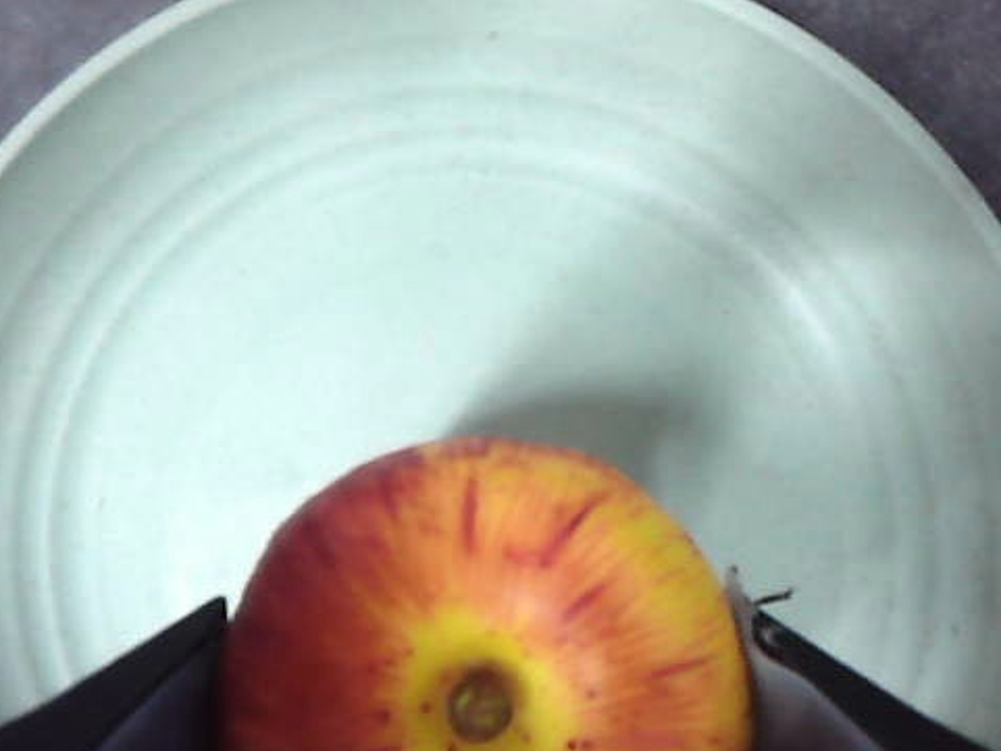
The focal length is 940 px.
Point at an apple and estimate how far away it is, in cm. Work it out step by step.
Location: (483, 664)
Opposite edges: (219, 692), (748, 692)
Span in the image = 748 - 219 = 529 px
Physical span ≈ 6.2 cm
Distance = focal length * physical span / span in the image = 940 * 6.2 / 529 = 11.0 cm
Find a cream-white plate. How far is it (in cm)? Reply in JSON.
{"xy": [369, 202], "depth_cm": 16.8}
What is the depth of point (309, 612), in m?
0.106
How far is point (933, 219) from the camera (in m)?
0.150
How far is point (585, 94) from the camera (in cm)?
16.1
